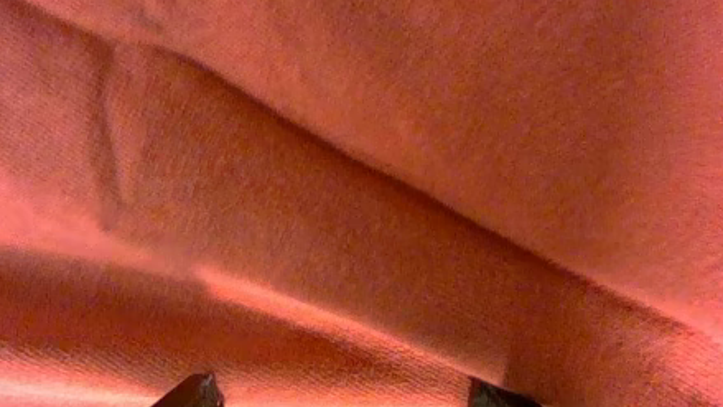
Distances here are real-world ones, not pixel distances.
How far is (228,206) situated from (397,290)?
3.2 centimetres

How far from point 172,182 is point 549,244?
0.062 meters

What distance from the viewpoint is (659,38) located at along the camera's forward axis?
0.224ft

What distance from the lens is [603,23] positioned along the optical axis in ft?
0.227

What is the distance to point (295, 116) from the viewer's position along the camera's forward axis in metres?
0.083

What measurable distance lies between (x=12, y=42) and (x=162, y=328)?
2.26 inches

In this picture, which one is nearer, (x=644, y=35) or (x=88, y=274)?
(x=644, y=35)

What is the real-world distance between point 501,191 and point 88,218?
2.83 inches

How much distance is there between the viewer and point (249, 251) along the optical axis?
9.1 centimetres

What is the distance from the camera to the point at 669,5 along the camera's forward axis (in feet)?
0.219

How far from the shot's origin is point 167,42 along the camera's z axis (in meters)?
0.082

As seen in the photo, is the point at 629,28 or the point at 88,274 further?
the point at 88,274

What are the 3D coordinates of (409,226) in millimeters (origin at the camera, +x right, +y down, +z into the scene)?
(8, 4, 87)

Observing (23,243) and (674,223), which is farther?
(23,243)

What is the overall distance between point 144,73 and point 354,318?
0.177 ft

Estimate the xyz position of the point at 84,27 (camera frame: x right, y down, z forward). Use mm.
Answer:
(-44, -28, 84)

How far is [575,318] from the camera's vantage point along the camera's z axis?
86 mm

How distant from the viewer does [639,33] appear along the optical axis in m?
0.069

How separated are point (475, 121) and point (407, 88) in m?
0.011

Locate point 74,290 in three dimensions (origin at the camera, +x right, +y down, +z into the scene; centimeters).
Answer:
(-5.8, 1.8, 10.5)

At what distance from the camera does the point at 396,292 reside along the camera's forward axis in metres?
0.089
